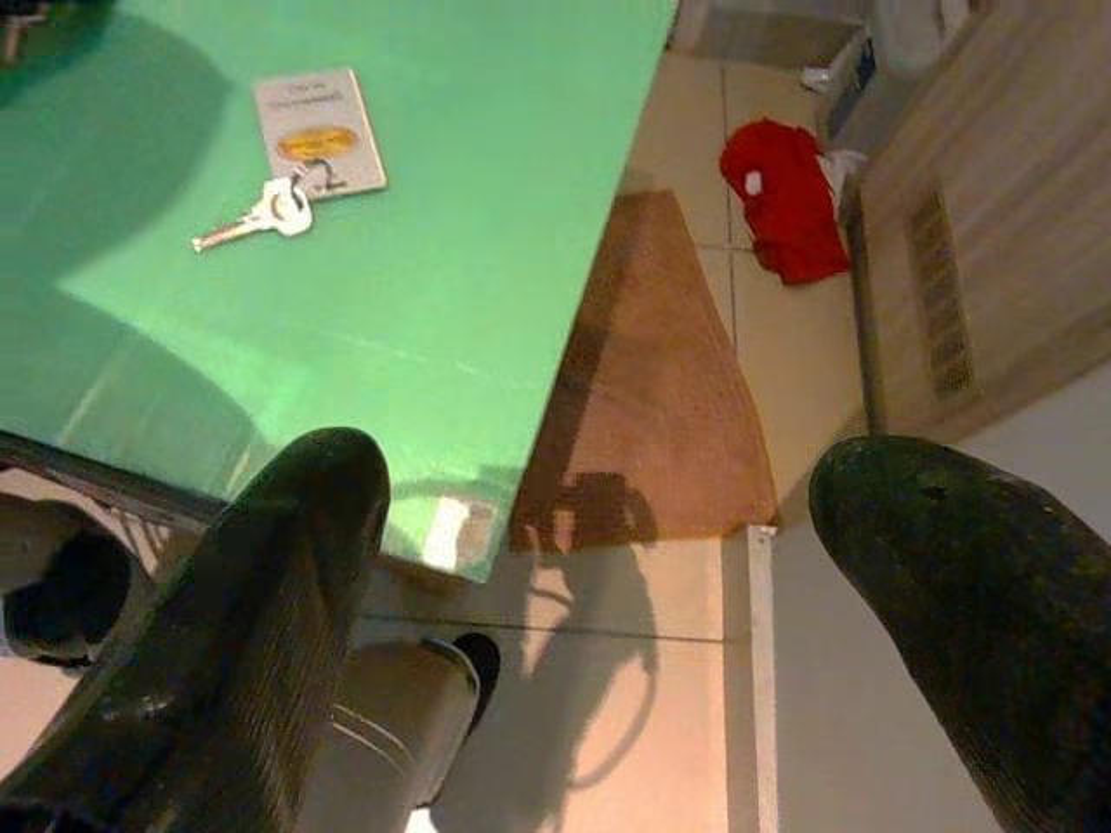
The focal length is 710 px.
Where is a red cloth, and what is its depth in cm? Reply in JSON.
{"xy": [792, 224], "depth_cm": 92.4}
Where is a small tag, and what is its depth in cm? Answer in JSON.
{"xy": [315, 120], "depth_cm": 33.6}
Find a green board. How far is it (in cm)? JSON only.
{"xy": [407, 321], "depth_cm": 30.0}
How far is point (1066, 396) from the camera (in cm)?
36.5
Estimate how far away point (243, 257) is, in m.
0.304
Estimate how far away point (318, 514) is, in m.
0.079
